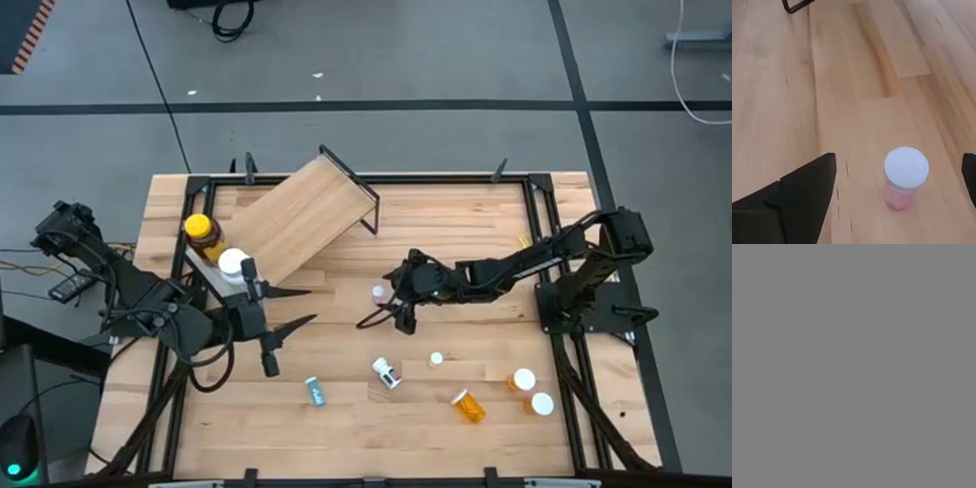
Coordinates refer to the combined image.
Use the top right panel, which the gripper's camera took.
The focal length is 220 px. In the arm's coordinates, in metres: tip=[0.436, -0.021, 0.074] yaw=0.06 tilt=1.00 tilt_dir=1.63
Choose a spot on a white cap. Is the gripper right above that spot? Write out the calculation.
White cap: pixel (904, 177)
Where the gripper would land: (899, 176)
Gap right in the image ~ 0.003 m
Gap up in the image ~ -0.001 m
Image right, in the arm's axes = (cos(yaw), sin(yaw)) = (cos(0.06), sin(0.06)) = (0.998, 0.060)
Image up, in the arm's axes = (-sin(yaw), cos(yaw)) = (-0.060, 0.998)
Move = gap right * image right + gap up * image up = 0.003 * (0.998, 0.060) + (-0.001) * (-0.060, 0.998) = (0.003, -0.001) m
New position = tip + move = (0.436, -0.021) + (0.003, -0.001) = (0.439, -0.022) m
Distance to move = sqrt(0.003**2 + (-0.001)**2) = 0.003 m
Lined up (within 0.02 m)? 0.003 < 0.02, so yes
